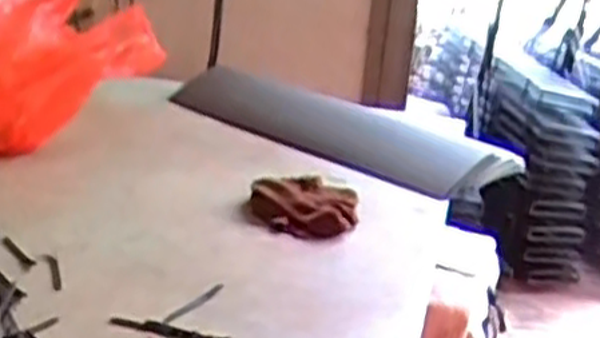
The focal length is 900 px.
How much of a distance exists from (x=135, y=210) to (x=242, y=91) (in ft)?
2.206

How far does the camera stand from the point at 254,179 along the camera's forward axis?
1.137m

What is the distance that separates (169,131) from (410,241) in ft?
1.388

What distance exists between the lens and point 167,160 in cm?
126.2

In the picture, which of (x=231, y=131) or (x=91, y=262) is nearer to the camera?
(x=91, y=262)

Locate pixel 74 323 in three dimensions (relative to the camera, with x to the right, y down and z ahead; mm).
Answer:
(-216, 148, 846)

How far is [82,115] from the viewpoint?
1.317 m

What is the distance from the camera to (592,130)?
186.8 cm

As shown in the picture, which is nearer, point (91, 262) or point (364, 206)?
point (91, 262)

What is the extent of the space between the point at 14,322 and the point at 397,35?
3.511 ft

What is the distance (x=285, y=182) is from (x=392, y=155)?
1.512ft

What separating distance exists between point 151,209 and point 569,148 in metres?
1.060

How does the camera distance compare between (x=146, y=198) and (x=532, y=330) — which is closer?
(x=146, y=198)

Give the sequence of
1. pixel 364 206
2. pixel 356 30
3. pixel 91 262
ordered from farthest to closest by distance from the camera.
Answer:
pixel 356 30
pixel 364 206
pixel 91 262

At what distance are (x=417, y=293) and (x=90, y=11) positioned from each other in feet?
3.722

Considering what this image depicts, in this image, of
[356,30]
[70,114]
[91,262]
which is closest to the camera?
[91,262]

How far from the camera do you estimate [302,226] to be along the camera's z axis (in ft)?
3.479

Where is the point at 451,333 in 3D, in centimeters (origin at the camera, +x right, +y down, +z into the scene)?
(19.3, 21.1, 115.9)

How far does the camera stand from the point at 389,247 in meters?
1.062

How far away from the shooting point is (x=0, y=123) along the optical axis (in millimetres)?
1143

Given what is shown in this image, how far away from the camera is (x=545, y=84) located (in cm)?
165.8

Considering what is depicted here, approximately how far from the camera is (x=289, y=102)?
62.58 inches

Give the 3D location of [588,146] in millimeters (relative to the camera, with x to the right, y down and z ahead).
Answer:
(603, -47, 1913)
